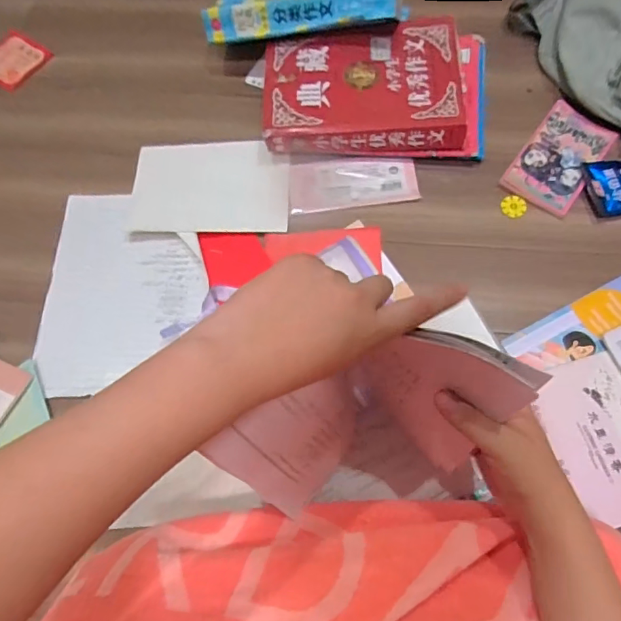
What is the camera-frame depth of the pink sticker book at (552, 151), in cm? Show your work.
Edge pixels: (588, 119), (529, 203)
Real size parallel to the image plane ≈ 13.4 cm
Size in pixels = sqrt((588 - 529)^2 + (203 - 119)^2) = 103 px
Focal length ≈ 480 px
Depth = focal length * real size / size in pixels = 480 * 13.4 / 103 = 62.4 cm
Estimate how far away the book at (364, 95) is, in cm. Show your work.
Edge pixels: (262, 92), (464, 92)
Real size parallel to the image plane ≈ 27.3 cm
Size in pixels = 464 - 262 = 202 px
Depth = focal length * real size / size in pixels = 480 * 27.3 / 202 = 64.9 cm
